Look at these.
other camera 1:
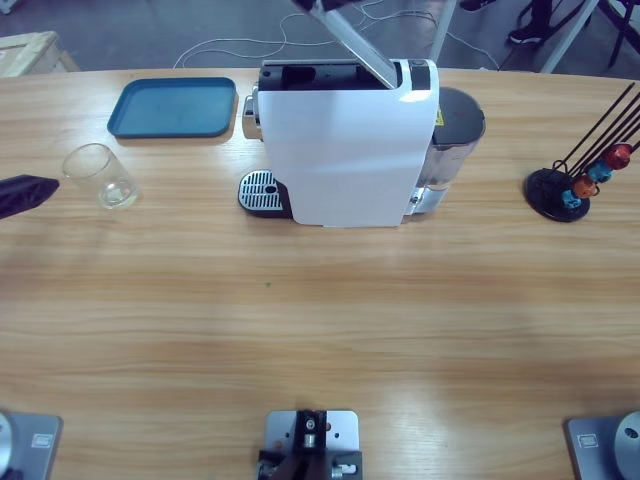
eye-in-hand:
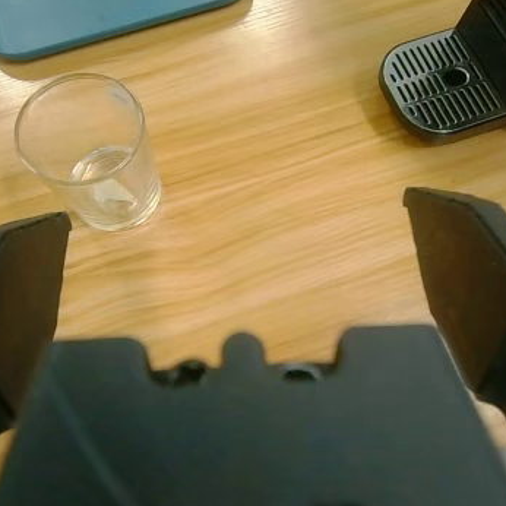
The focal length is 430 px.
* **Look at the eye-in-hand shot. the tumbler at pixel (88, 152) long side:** 10 cm
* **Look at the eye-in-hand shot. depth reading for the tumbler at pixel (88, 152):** 32 cm
